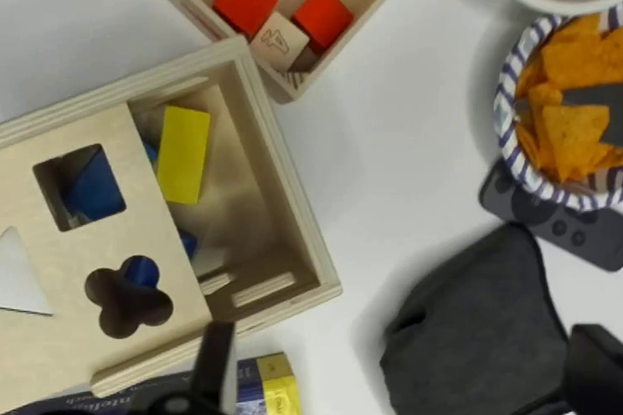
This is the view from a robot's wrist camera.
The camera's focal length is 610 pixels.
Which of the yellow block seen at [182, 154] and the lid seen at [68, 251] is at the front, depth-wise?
lid
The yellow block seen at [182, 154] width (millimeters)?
31
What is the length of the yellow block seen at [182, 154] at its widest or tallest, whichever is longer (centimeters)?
6.0
